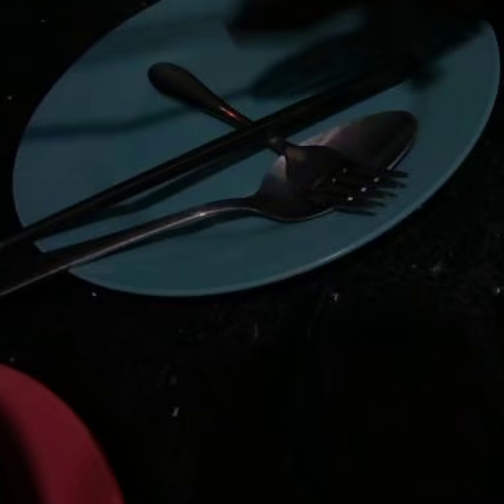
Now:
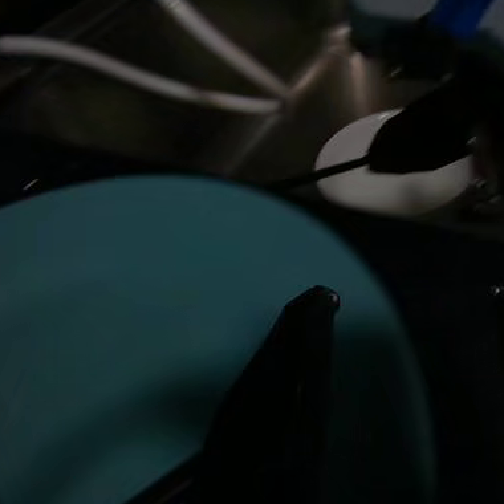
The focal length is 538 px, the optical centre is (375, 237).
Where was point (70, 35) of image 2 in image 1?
out of view
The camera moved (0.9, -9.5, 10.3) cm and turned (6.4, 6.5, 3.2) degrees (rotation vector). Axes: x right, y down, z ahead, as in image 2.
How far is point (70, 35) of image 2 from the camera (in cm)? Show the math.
In image 1: out of view, so can't triangulate
Depth ≈ 36.7 cm
